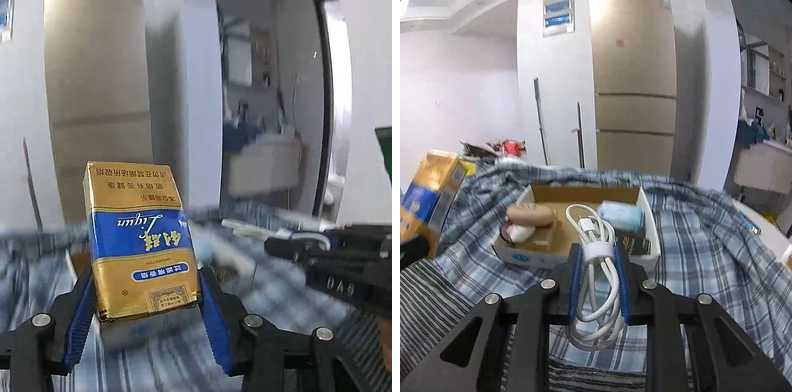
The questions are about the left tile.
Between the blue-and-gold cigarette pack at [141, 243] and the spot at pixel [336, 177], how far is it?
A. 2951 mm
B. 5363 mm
A
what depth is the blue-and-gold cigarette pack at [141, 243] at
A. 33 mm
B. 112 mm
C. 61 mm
B
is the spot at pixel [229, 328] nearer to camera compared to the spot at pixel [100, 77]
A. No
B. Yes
B
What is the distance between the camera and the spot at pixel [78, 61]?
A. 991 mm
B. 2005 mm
A
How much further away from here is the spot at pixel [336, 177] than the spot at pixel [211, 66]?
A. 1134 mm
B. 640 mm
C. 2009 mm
A
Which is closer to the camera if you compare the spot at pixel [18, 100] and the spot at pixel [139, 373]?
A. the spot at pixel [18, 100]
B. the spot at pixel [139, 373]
B
